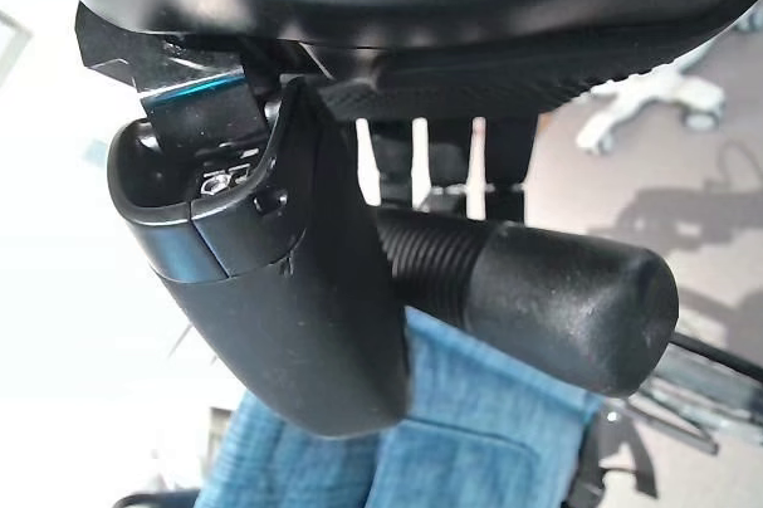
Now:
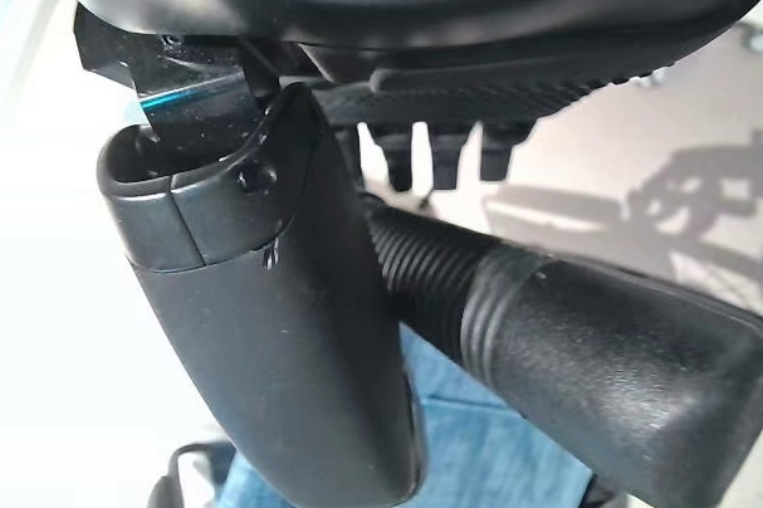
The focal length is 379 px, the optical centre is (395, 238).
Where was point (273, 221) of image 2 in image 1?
moved
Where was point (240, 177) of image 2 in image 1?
moved
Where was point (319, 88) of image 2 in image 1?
on the gripper
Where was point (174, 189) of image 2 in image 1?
moved
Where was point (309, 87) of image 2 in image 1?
on the gripper
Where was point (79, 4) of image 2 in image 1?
on the gripper
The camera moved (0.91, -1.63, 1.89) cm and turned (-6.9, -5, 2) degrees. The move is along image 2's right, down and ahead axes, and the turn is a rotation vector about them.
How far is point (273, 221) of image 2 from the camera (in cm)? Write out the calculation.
In image 1: it moved, so can't triangulate
Estimated depth ≈ 6.0 cm
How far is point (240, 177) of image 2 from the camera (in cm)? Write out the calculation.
In image 1: it moved, so can't triangulate
Estimated depth ≈ 5.7 cm
